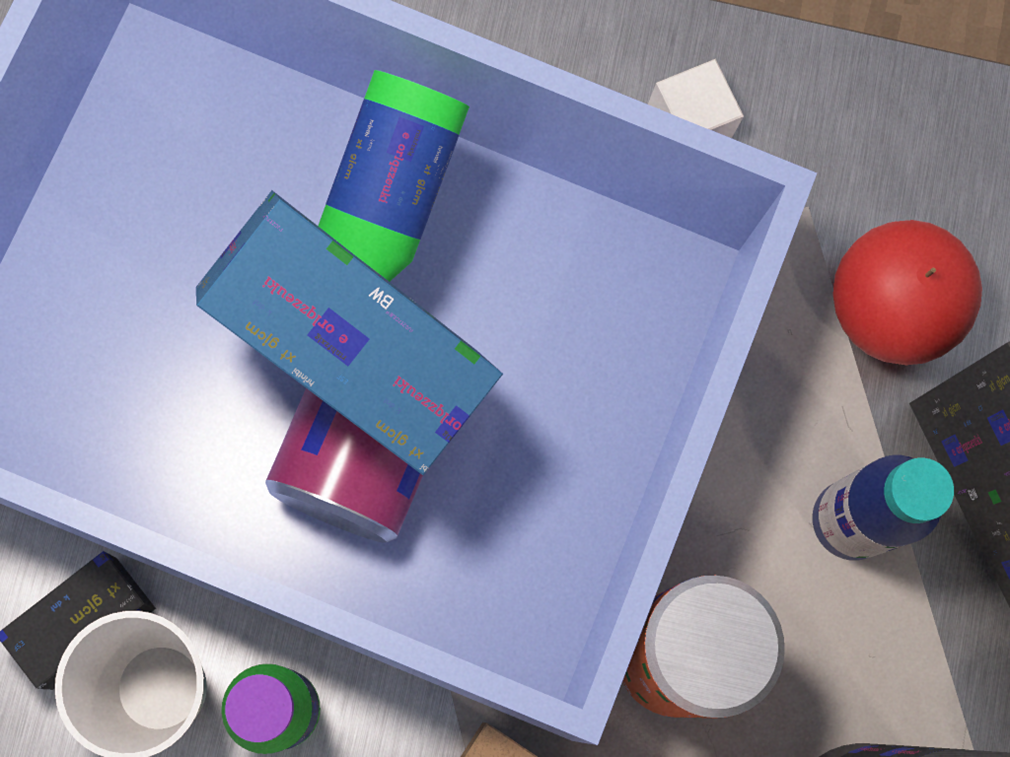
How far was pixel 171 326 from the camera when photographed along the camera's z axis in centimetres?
89.9

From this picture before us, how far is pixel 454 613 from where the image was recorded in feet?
2.877

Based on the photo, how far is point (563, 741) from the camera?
0.870 meters

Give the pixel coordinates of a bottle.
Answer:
[882,507]

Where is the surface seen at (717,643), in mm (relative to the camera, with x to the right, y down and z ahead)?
(99, 123, 763)

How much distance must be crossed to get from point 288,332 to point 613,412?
0.235 m

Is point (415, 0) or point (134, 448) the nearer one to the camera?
point (134, 448)

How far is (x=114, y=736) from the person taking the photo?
798mm

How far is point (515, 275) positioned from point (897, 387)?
224 millimetres

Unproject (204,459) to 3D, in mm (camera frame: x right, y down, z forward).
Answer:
(-162, 44, 886)

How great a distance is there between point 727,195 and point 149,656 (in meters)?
0.388

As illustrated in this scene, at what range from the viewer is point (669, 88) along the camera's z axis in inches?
35.76

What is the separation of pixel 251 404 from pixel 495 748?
0.754 ft

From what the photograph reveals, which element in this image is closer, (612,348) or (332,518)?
(332,518)

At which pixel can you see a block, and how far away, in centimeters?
[699,99], 90.8 centimeters

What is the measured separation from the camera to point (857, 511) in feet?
2.670

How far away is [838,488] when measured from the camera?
856mm

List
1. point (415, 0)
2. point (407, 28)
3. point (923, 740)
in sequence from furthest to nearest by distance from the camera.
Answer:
point (415, 0), point (923, 740), point (407, 28)

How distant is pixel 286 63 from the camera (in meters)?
0.928
